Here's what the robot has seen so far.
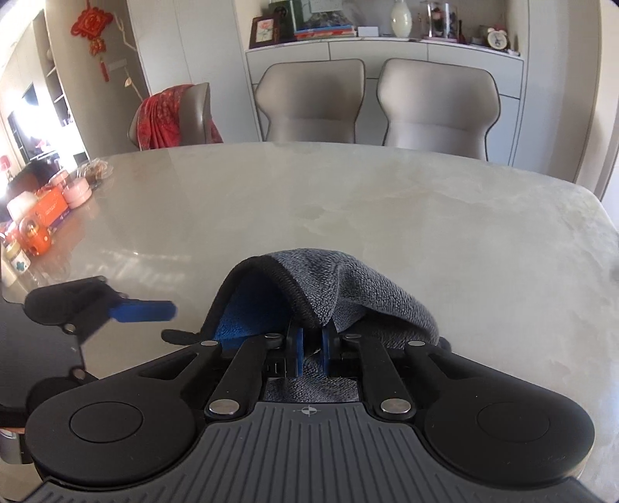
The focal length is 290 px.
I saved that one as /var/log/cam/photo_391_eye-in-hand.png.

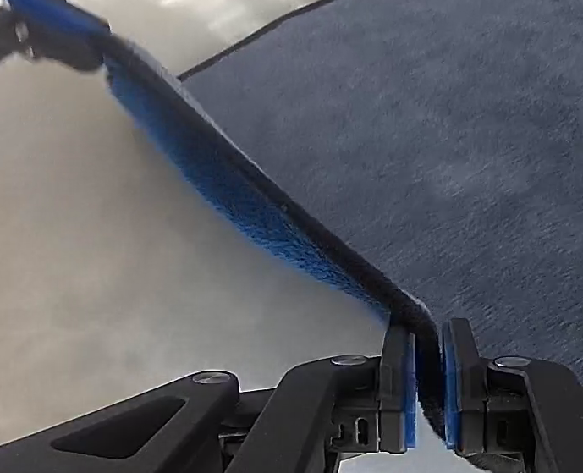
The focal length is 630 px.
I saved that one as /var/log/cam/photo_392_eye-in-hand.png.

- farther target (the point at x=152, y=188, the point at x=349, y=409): The point at x=152, y=188.
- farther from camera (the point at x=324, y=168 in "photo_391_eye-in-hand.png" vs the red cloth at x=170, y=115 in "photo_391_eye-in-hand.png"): The red cloth at x=170, y=115 in "photo_391_eye-in-hand.png".
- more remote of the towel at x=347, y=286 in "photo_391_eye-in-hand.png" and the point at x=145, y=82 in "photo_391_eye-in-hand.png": The point at x=145, y=82 in "photo_391_eye-in-hand.png".
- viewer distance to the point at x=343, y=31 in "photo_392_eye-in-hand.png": 36.4 cm.
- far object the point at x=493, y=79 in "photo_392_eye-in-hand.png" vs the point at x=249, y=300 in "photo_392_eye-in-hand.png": The point at x=493, y=79 in "photo_392_eye-in-hand.png".
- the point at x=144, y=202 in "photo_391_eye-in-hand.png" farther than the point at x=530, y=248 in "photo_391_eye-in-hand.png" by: 20.5 cm.
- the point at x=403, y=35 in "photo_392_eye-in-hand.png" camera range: 35.5 cm.
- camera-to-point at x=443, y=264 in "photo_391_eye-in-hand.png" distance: 31.1 cm.
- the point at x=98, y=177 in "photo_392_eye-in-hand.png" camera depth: 33.2 cm.
